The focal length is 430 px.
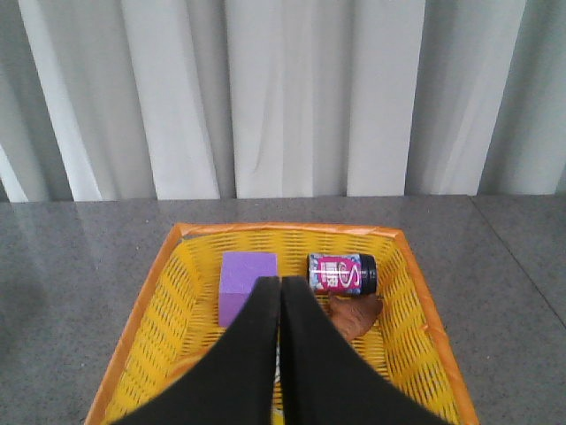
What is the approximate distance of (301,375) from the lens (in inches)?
2.82

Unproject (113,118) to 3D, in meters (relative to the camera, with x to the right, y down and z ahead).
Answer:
(-0.257, -0.130, 0.675)

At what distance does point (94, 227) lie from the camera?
0.646 m

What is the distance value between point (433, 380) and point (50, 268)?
47.7cm

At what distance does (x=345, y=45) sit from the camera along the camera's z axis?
1.995 feet

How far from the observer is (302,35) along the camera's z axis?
0.587 m

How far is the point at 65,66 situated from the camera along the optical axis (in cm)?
63.4

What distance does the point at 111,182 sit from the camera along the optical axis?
0.731 meters

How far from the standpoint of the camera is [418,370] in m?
0.400

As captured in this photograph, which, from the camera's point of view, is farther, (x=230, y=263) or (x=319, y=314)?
(x=230, y=263)

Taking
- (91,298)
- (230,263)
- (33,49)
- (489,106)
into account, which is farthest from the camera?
(489,106)

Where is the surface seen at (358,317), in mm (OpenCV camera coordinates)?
(83, 121, 459)

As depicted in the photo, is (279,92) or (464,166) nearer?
(279,92)

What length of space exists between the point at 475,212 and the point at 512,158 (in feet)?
0.394

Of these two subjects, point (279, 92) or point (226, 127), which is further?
point (226, 127)

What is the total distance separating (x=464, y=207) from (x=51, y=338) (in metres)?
0.601

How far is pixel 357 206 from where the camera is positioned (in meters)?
0.699

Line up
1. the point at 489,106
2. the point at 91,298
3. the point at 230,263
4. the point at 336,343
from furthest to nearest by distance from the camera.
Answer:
the point at 489,106
the point at 91,298
the point at 230,263
the point at 336,343

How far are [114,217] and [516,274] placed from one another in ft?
1.877

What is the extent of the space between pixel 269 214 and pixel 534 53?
1.481 ft

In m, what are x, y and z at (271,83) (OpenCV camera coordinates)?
(-0.011, -0.168, 0.617)

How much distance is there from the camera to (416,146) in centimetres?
70.6

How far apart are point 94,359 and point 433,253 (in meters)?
0.440
